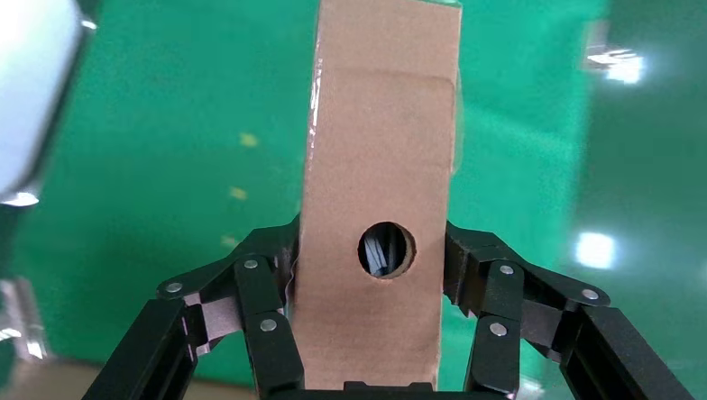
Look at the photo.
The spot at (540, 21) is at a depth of 493 mm.
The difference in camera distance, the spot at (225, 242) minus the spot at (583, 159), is -139 mm.
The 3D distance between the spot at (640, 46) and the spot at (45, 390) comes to 817 mm.
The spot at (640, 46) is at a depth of 556 mm.
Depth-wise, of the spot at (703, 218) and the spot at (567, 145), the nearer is the spot at (567, 145).
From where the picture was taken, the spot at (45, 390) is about 352 mm away.
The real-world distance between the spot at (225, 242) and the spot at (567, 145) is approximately 419 mm.
